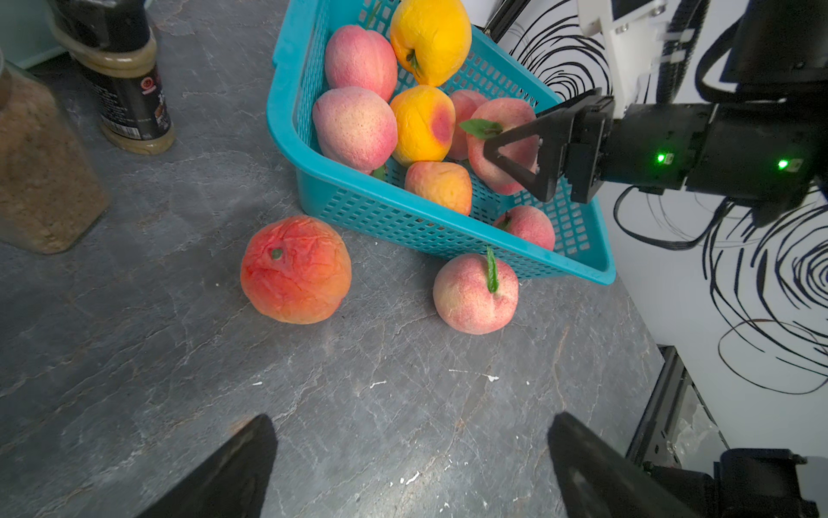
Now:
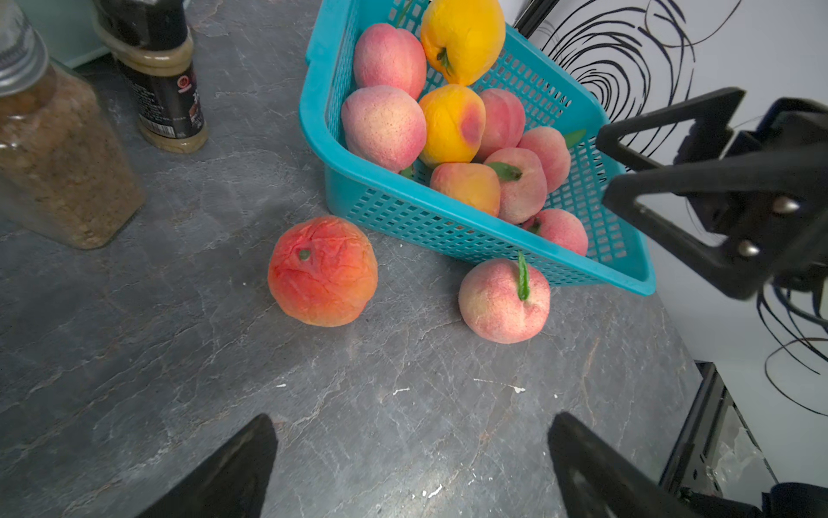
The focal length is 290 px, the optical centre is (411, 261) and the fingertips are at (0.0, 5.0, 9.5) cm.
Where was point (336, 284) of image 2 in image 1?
[309, 282]
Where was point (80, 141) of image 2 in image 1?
[39, 144]
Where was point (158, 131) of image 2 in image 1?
[122, 132]
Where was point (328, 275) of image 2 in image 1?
[301, 273]
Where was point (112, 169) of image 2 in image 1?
[73, 172]
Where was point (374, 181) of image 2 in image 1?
[345, 182]
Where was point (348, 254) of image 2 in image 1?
[319, 253]
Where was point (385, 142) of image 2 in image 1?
[357, 143]
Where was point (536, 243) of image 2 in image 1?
[504, 238]
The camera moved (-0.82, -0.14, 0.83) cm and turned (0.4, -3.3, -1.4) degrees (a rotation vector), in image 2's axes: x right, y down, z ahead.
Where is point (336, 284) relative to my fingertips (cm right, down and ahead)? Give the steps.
In image 1: (309, 282)
Lens distortion: small
Without the rotation = (309, 282) rotated by (-0.4, 3.3, 1.4) degrees = (327, 281)
Disparity in x = 327 - 336 = -9 px, too small to triangulate
Estimated depth ≈ 17.4 cm
Right of the camera = (x - centre x) * depth / focal length = (336 - 411) * 17.4 / 290 = -4.5 cm
Down from the camera = (y - centre y) * depth / focal length = (284 - 261) * 17.4 / 290 = 1.4 cm
Offset = (right, down, depth) - fingertips = (-4.5, 1.4, 17.4) - (0.0, 5.0, 9.5) = (-4.5, -3.6, 7.9) cm
Would closing now pinch that exact spot? no
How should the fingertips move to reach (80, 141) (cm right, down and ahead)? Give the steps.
In image 1: (39, 144)
Lens distortion: small
Without the rotation = (39, 144) rotated by (-0.4, 3.3, 1.4) degrees = (84, 146)
Disparity in y = 146 - 141 = 5 px, too small to triangulate
Estimated depth ≈ 12.7 cm
Right of the camera ≈ -14.5 cm
Down from the camera ≈ -5.0 cm
Offset = (right, down, depth) - fingertips = (-14.5, -5.0, 12.7) - (0.0, 5.0, 9.5) = (-14.5, -10.0, 3.2) cm
Would closing now pinch that exact spot? no
